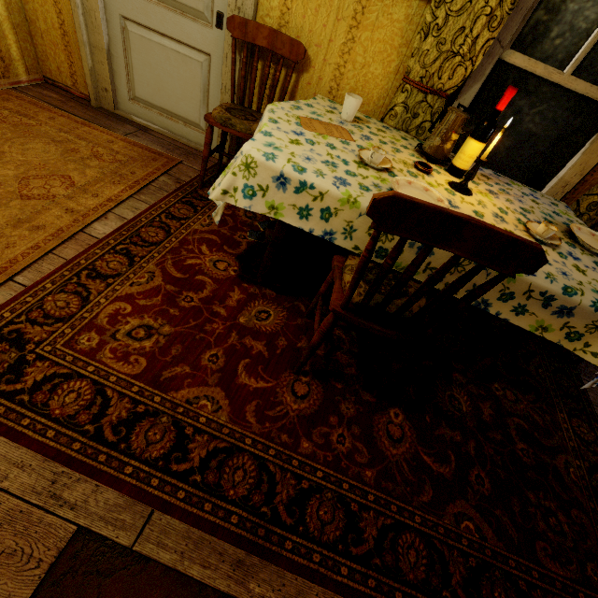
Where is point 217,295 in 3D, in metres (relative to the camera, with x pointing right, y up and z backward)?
(-0.50, 0.02, -1.83)

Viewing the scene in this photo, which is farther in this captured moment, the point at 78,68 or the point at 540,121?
the point at 78,68

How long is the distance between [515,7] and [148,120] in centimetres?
299

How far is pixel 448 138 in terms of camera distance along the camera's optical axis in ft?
5.89

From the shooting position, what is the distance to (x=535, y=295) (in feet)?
4.35

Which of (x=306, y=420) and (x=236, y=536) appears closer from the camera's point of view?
(x=236, y=536)

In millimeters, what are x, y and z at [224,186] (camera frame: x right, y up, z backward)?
(-341, 516, -1371)

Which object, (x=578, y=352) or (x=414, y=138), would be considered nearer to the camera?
(x=578, y=352)

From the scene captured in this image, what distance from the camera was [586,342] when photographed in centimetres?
138

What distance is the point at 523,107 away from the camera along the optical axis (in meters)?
2.05

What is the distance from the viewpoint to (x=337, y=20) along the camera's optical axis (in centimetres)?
200

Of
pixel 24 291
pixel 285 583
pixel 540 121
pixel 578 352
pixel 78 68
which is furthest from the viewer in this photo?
pixel 78 68

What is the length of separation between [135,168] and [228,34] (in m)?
1.24

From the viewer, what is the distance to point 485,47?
5.82ft

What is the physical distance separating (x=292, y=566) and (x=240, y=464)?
0.40 m

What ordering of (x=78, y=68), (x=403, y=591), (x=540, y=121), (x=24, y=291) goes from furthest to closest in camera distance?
(x=78, y=68) > (x=540, y=121) > (x=24, y=291) > (x=403, y=591)

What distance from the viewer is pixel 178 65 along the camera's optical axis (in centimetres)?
253

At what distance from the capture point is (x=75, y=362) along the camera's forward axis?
136 cm

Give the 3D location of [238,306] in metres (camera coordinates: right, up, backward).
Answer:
(-0.37, -0.05, -1.82)

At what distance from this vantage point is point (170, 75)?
8.54 ft

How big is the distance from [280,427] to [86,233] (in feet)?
5.48

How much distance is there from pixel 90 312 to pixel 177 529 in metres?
1.08

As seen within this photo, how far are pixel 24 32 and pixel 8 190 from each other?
75.4 inches
